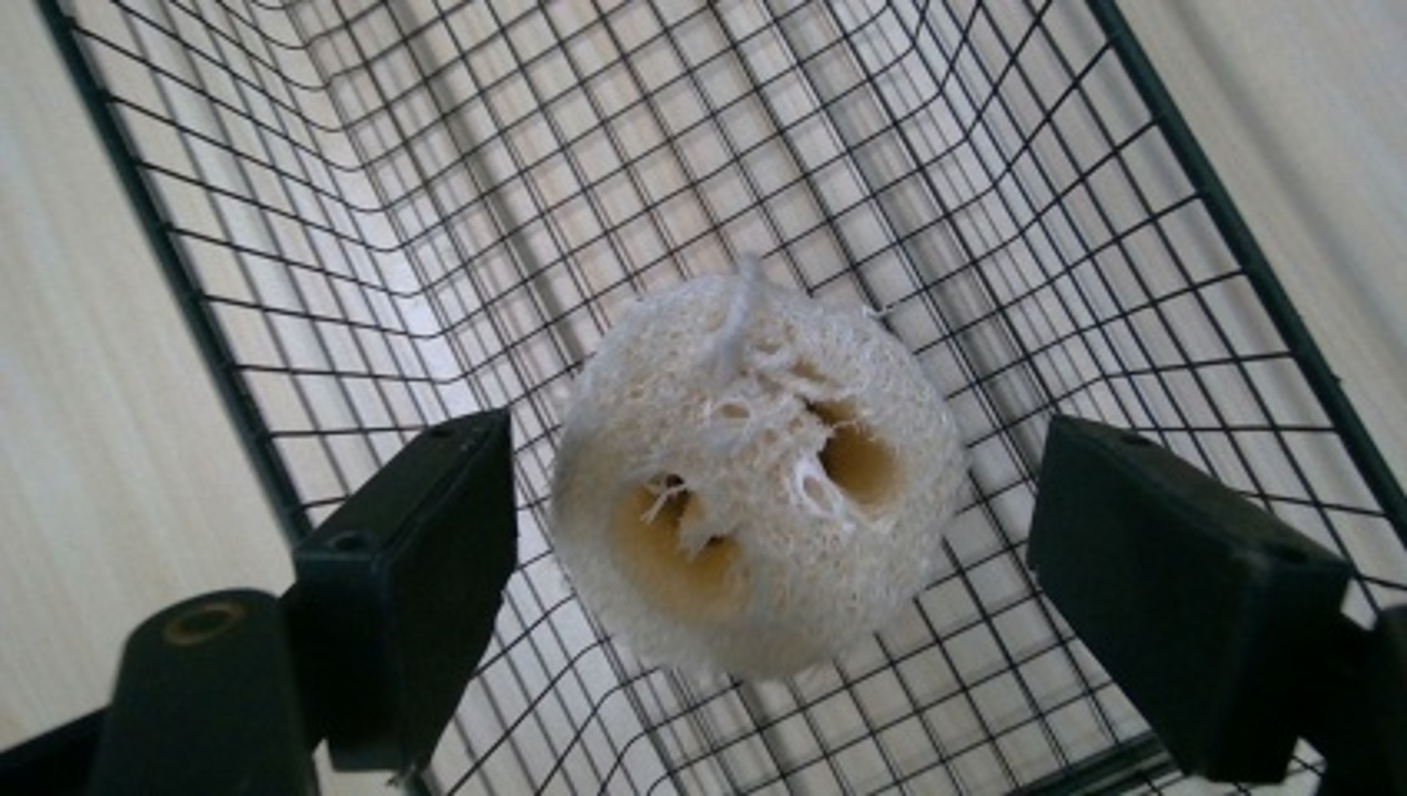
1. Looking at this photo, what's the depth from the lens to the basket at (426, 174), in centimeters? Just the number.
19.7
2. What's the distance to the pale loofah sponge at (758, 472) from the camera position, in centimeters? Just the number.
10.3
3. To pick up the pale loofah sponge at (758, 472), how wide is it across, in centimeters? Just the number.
5.9
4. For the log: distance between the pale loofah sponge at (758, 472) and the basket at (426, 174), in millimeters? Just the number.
145
